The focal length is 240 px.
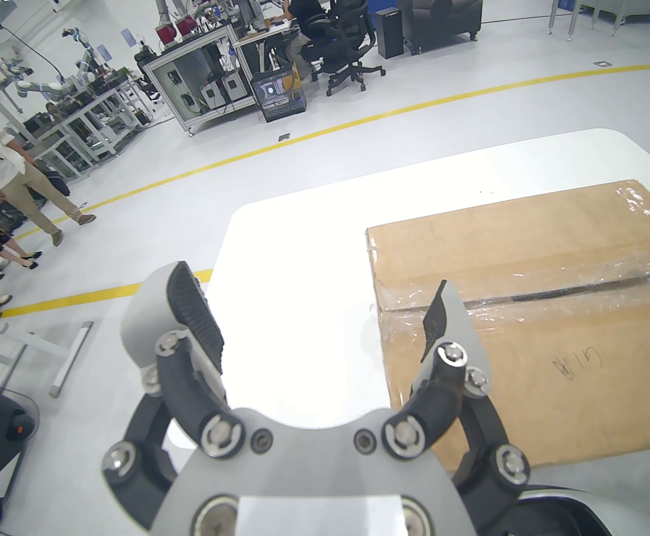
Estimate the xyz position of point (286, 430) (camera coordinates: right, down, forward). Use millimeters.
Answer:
(-8, 42, 63)

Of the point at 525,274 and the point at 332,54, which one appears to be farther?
the point at 332,54

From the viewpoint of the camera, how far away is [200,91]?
283.4 cm

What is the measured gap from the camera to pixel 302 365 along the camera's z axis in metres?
0.393

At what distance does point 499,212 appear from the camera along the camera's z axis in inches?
10.15

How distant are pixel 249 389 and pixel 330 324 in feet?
0.561

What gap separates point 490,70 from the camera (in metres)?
2.067

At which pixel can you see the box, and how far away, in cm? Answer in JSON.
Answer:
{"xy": [508, 305], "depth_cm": 20.3}

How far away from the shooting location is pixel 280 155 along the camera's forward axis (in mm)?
2116

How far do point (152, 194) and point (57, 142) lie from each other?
7.816ft

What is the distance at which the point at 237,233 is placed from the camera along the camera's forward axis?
63.9 cm

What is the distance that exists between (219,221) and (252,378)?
160.6cm

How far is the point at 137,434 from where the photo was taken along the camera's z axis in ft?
0.233

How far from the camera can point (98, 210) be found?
2.548 metres

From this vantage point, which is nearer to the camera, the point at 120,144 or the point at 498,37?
the point at 498,37

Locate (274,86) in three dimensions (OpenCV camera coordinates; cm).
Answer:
(-42.3, -188.0, 241.2)

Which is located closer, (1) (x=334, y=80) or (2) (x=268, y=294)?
(2) (x=268, y=294)

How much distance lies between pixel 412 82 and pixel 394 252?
2847mm
